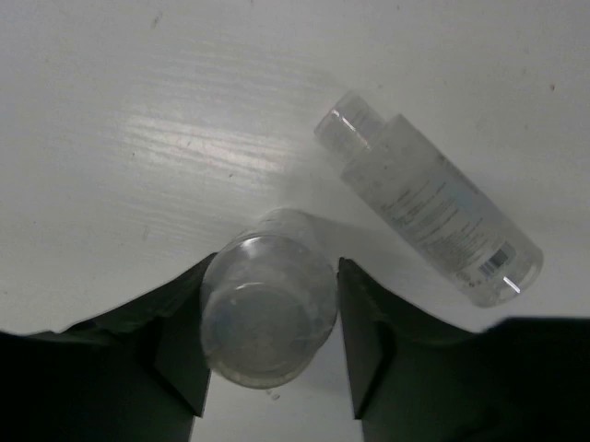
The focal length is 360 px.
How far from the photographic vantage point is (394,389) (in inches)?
2.37

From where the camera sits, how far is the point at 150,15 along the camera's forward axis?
18.3 centimetres

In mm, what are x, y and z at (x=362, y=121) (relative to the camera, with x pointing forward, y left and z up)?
(161, -30, 46)

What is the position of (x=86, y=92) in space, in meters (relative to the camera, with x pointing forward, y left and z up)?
(0.188, 0.109, 0.069)

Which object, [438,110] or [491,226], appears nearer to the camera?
[491,226]

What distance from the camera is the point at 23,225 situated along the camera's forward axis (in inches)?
7.72

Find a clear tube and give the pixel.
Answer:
(429, 207)

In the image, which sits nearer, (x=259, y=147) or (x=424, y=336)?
(x=424, y=336)

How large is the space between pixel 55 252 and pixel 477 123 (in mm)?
236

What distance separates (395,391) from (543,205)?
17.7 cm

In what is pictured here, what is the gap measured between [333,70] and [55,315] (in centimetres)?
20.2

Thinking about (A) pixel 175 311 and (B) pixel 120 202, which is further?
(B) pixel 120 202

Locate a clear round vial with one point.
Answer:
(269, 308)

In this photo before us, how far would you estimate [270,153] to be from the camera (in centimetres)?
18.9

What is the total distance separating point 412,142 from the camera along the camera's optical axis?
6.13 inches

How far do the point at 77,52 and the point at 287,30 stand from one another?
10.9cm

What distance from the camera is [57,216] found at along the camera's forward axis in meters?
0.195

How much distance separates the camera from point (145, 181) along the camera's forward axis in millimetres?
192

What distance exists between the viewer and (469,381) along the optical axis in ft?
0.142
